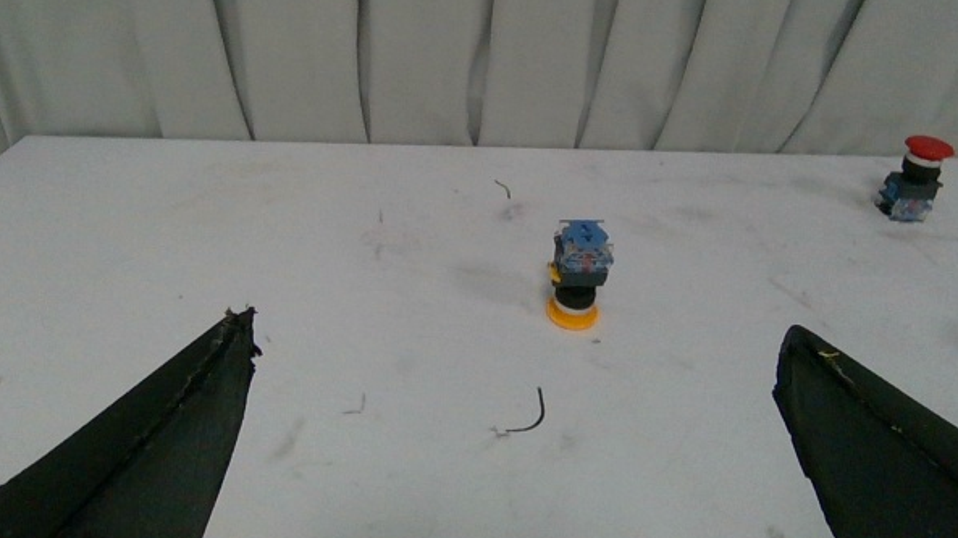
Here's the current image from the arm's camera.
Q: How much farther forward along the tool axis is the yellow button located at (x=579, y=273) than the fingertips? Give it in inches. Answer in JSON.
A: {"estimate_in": 10.7}
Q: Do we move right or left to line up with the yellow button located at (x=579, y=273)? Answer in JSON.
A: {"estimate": "right"}
